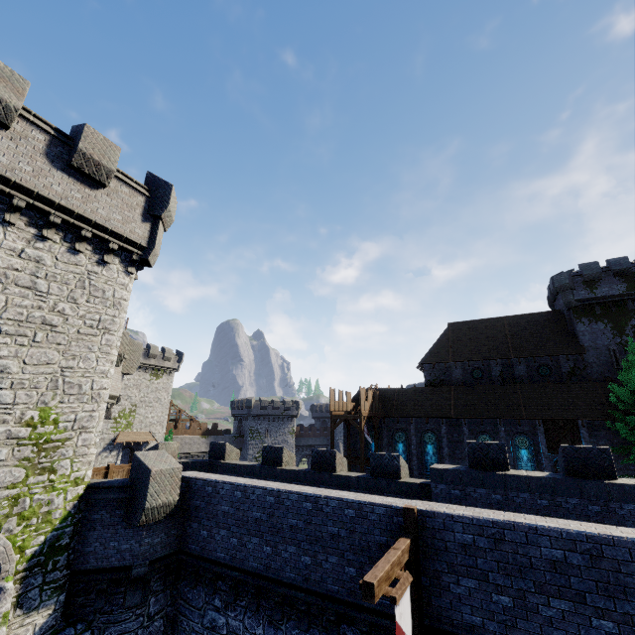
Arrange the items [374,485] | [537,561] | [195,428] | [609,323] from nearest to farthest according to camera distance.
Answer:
[537,561], [374,485], [609,323], [195,428]

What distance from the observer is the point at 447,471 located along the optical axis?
1195 centimetres

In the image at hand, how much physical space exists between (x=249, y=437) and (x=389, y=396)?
33773 millimetres

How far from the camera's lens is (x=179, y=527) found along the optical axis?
12531 mm

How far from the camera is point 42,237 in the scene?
1093cm

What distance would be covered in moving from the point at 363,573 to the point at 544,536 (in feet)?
15.9

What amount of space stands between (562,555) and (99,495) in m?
13.8

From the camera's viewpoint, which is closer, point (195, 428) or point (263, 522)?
point (263, 522)

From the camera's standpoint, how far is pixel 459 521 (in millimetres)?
8391

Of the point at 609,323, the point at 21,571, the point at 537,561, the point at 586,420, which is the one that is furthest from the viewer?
the point at 609,323

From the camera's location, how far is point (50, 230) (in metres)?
11.1

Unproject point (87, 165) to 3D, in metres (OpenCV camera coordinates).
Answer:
(-8.56, -5.67, 11.83)

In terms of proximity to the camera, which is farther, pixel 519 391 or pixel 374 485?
pixel 519 391

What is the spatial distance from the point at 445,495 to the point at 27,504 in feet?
45.3

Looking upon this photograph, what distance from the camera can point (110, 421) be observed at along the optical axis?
41.9 m

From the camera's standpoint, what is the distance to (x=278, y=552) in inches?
413

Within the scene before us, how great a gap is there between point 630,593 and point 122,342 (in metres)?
19.8

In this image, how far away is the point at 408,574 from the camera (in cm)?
702

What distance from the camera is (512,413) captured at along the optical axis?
29156mm

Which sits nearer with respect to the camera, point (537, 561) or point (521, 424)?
point (537, 561)

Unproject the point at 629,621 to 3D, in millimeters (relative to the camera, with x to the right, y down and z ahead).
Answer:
(6427, 6263, 6539)

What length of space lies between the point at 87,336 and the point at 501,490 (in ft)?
51.9

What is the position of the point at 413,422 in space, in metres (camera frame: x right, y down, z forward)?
(9.92, 10.85, 32.91)
